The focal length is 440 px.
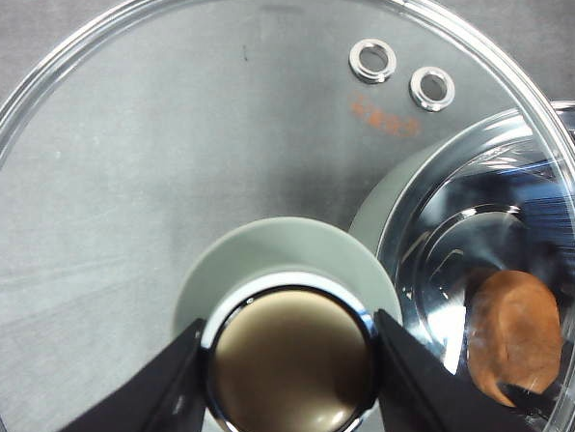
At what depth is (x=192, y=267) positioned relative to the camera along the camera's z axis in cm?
13.0

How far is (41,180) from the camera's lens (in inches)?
15.92

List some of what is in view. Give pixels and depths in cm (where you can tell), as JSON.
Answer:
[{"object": "lid", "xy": [516, 331], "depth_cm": 29.0}, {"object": "clear glass", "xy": [171, 134]}]

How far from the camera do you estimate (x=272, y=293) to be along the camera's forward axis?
0.106 meters

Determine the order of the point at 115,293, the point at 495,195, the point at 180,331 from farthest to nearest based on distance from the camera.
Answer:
the point at 115,293 > the point at 495,195 > the point at 180,331

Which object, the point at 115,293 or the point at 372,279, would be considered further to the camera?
the point at 115,293

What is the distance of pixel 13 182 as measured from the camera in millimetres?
404

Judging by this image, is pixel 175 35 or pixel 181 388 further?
pixel 175 35

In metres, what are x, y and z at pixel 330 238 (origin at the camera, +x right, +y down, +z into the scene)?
(0.012, 0.006, 0.126)

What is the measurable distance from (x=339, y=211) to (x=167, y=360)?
0.315 m

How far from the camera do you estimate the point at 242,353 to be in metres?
0.105

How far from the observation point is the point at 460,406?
0.245ft

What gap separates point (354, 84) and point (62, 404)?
388 millimetres

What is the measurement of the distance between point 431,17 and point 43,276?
38.2 centimetres

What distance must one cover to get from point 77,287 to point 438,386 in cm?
38.2

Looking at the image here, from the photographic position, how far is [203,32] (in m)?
0.416

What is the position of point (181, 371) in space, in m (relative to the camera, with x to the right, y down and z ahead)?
(-0.022, 0.032, 0.091)

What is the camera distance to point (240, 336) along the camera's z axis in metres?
0.105
